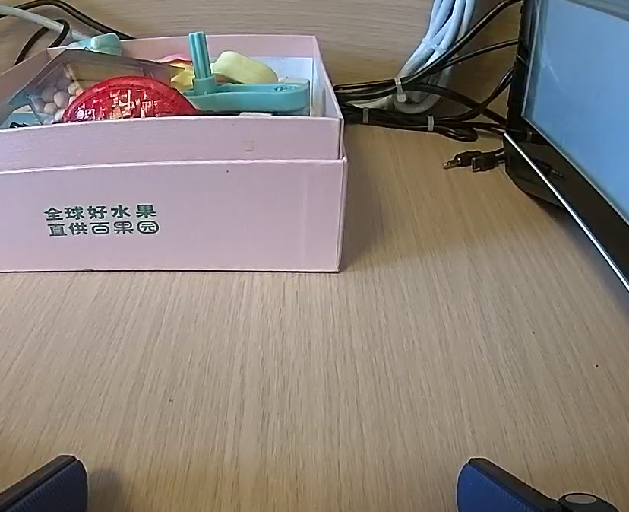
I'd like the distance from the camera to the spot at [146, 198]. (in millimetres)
It's 222 millimetres away.
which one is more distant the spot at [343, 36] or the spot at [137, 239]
The spot at [343, 36], I'd say.
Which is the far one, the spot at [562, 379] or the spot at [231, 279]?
The spot at [231, 279] sits farther back.
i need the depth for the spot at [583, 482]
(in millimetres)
Approximately 155 millimetres.
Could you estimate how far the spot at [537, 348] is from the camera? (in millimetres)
The spot at [537, 348] sits about 210 millimetres away.
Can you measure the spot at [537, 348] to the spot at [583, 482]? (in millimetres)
About 65 millimetres apart.
